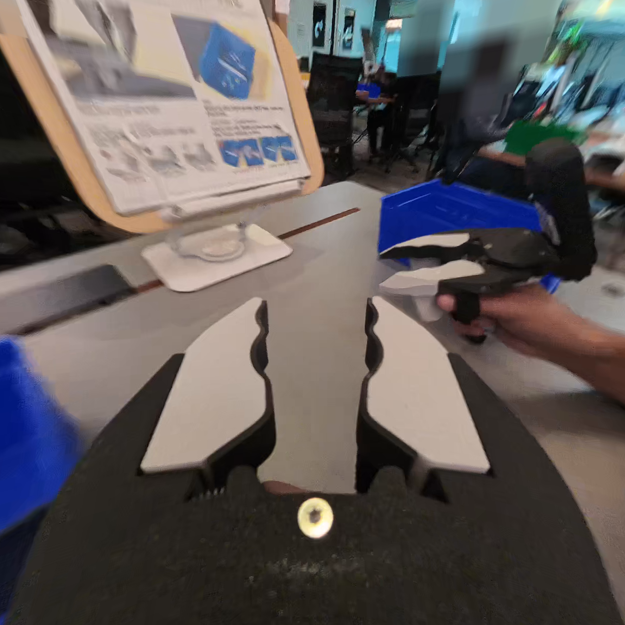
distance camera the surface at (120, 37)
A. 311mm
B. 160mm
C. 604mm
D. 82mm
A
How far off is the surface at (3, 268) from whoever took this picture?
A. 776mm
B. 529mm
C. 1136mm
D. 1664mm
D
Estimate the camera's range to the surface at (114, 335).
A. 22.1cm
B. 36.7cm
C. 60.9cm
B
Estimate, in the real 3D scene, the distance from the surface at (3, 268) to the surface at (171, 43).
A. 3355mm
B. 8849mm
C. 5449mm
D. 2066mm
D
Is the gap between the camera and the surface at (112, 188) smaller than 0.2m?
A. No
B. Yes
A
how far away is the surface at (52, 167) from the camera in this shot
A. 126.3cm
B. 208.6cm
A
